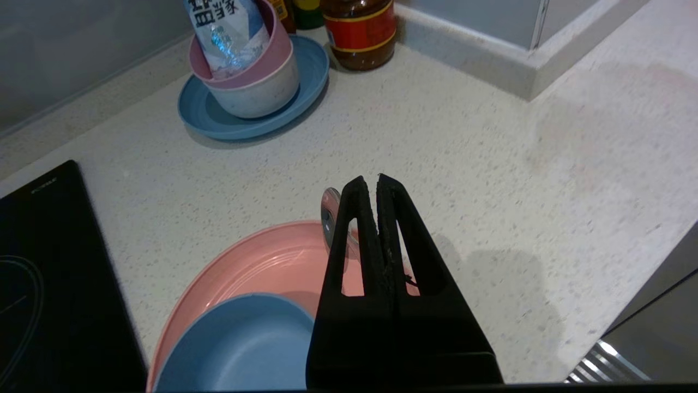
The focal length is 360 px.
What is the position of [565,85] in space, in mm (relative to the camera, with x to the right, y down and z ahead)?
(239, -127, 387)

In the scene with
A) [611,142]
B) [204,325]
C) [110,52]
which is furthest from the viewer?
[110,52]

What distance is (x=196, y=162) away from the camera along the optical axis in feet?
1.484

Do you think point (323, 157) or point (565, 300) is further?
point (323, 157)

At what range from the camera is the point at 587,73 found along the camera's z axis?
394mm

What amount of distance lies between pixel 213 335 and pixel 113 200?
29.4cm

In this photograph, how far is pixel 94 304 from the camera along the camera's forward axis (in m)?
0.339

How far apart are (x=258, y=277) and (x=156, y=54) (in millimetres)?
465

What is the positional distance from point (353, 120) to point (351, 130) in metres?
0.018

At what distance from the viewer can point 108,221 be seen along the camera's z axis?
0.421m

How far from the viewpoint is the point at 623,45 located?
1.349ft

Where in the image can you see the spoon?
[329,209]

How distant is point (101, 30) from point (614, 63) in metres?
0.669

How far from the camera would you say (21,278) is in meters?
0.383

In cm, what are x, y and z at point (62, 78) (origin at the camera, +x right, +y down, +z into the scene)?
(-41.7, -18.0, 52.1)

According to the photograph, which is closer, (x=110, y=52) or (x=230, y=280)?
(x=230, y=280)

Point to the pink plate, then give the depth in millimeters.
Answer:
(262, 262), 315 millimeters

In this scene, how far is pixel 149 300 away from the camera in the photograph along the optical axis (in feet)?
1.099

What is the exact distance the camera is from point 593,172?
313 millimetres
